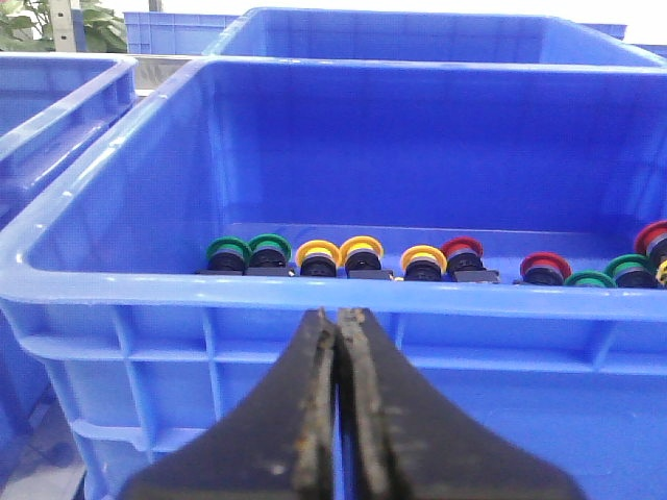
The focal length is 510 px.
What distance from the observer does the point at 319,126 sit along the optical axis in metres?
0.45

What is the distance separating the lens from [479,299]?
0.546 ft

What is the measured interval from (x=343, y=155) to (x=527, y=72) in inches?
6.67

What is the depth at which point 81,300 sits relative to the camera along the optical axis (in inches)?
6.41

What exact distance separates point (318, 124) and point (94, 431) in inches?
12.24

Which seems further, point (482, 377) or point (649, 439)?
point (649, 439)

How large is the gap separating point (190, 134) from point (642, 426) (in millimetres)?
328

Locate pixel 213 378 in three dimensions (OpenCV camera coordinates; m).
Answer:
(-0.043, 0.054, 0.184)

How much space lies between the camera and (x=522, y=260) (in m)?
0.47

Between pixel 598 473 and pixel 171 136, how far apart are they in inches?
11.94

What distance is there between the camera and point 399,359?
0.09m

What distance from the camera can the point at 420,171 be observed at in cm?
47.4

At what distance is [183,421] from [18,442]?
143 mm

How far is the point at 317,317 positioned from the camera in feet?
0.38

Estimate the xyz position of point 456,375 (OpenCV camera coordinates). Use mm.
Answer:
(44, 54, 186)

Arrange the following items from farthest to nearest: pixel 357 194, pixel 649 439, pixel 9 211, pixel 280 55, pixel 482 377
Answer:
pixel 280 55 → pixel 357 194 → pixel 9 211 → pixel 649 439 → pixel 482 377

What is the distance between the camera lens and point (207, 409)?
0.20 meters

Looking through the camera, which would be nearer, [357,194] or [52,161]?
[52,161]

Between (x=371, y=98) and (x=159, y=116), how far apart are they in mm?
185

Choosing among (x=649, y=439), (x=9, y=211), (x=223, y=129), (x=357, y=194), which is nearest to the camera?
(x=649, y=439)

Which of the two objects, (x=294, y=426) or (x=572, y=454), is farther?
(x=572, y=454)

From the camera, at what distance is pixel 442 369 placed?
18.3 cm

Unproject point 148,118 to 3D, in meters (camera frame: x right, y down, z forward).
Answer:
(-0.110, -0.065, 0.305)
